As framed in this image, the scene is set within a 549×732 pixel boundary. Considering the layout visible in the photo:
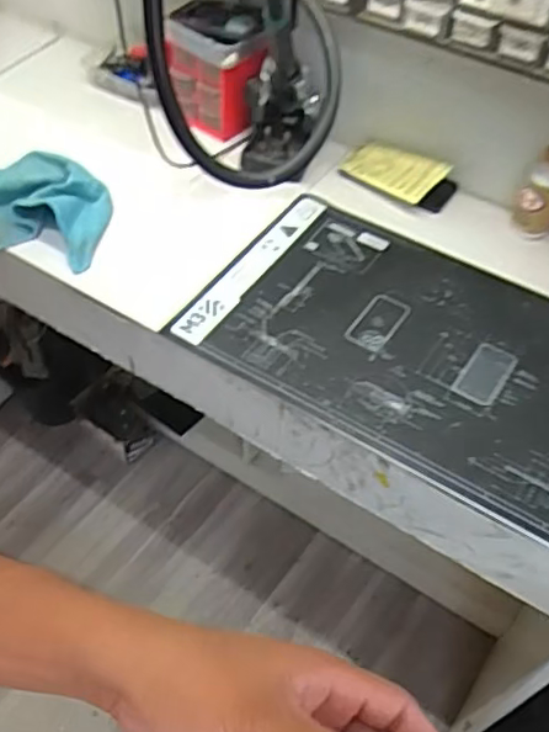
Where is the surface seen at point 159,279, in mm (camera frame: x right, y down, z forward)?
(-214, -151, 1302)

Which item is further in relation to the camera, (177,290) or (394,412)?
(177,290)

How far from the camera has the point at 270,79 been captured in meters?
0.993

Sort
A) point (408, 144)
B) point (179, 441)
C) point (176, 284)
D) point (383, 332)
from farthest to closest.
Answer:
point (179, 441), point (176, 284), point (408, 144), point (383, 332)

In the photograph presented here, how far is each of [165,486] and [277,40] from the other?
983mm

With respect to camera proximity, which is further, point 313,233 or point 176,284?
point 176,284

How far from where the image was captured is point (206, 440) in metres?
1.581

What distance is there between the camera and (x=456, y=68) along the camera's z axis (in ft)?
2.986

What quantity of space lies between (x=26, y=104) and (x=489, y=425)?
84.7cm

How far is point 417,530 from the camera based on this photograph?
2.665ft

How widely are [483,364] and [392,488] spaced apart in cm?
18.8

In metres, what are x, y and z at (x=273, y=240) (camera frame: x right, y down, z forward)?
(-0.003, -0.159, 0.961)

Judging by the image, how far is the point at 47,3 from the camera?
1182 mm

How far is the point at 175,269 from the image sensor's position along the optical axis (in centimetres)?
127.1

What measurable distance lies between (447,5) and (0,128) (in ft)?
2.364

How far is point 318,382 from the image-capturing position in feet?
2.708

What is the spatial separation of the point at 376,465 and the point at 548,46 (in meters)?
0.460

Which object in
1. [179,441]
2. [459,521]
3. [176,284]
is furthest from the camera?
[179,441]

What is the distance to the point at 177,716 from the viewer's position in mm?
266

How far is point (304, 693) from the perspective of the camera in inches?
11.03

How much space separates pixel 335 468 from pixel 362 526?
709 millimetres

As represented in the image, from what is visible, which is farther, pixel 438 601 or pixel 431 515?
pixel 438 601

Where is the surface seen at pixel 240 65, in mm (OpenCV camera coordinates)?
(-49, -395, 1007)
